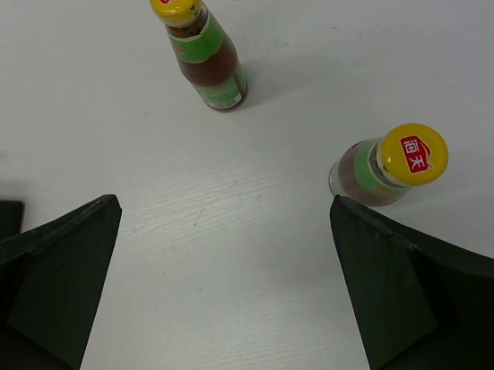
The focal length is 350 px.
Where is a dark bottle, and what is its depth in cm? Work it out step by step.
Pixel: (204, 51)
Endpoints: (175, 53), (222, 29)
Size in pixels = √((222 − 175)² + (53 − 29)²) = 53 px
Actual size ≈ 4.0 cm
Distance = focal length × actual size ÷ size in pixels = 350 × 4.0 ÷ 53 = 26.4 cm
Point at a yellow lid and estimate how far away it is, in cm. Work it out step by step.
Pixel: (414, 152)
Endpoints: (384, 169), (443, 139)
Size in pixels = √((443 − 384)² + (169 − 139)²) = 66 px
Actual size ≈ 3.3 cm
Distance = focal length × actual size ÷ size in pixels = 350 × 3.3 ÷ 66 = 17.5 cm
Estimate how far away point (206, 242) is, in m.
0.38
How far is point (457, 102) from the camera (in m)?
0.35
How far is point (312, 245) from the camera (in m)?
0.36
